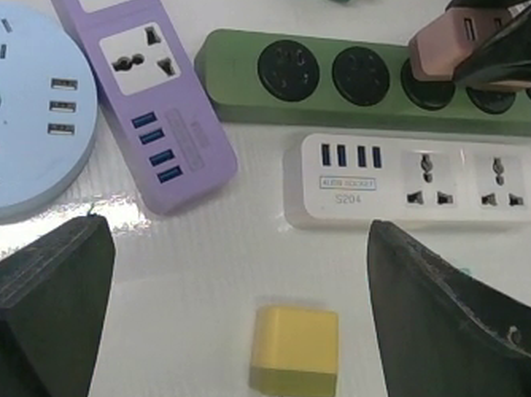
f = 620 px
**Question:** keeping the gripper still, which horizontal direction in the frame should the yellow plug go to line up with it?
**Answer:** left

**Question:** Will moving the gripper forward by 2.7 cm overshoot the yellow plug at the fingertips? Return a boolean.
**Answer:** false

